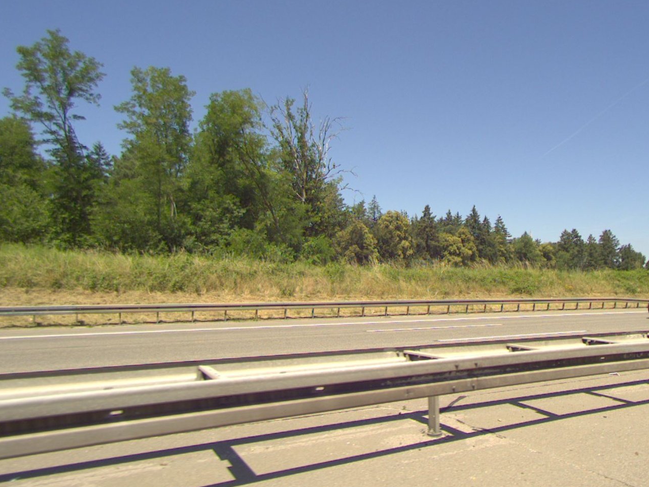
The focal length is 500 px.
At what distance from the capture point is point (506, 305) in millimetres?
29142

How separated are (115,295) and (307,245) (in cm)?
2047

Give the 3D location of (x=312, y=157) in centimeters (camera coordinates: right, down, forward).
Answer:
(-99, -770, 4745)

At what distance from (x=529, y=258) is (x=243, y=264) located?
75.3 feet

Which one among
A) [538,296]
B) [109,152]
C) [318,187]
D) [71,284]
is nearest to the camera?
[71,284]

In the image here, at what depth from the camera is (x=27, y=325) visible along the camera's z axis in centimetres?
1860

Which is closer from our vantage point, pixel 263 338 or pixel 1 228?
pixel 263 338

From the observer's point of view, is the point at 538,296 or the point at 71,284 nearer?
the point at 71,284

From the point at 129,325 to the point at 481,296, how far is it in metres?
18.4

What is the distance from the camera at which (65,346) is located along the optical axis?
11.9 m

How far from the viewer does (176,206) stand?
40.7 meters

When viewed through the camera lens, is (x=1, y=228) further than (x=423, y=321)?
Yes

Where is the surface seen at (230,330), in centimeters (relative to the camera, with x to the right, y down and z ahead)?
(-287, 259, 1576)

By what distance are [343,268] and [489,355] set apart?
25080 mm

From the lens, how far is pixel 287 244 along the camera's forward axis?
39.8m

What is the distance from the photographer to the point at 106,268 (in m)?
23.0

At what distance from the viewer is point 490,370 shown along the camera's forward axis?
4.31 metres

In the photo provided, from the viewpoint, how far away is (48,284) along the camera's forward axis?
21.8 m

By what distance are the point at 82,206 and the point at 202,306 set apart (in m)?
17.6

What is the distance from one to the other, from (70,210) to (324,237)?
60.2 feet

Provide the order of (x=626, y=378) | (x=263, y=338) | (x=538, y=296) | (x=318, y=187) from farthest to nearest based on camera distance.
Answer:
(x=318, y=187)
(x=538, y=296)
(x=263, y=338)
(x=626, y=378)

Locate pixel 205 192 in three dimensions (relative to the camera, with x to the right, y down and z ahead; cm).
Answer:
(-937, -384, 4133)

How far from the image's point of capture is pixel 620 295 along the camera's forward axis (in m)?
33.1
